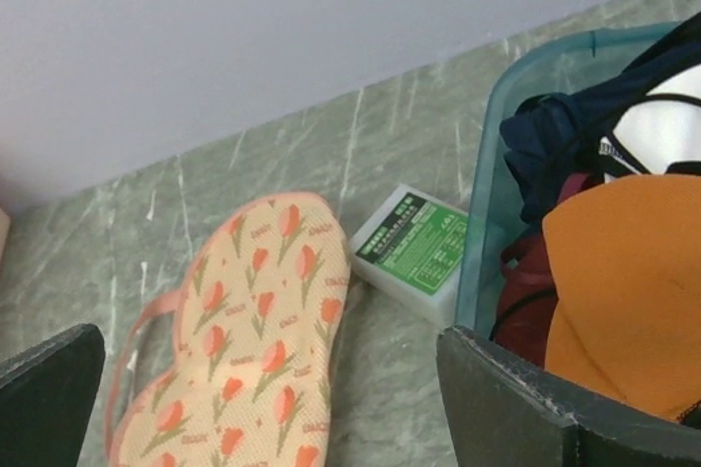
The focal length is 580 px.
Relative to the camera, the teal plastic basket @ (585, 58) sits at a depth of 47 cm.
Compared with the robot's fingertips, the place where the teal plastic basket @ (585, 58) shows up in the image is higher.
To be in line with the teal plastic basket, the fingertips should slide 24 cm right.
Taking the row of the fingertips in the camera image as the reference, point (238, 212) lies above it.
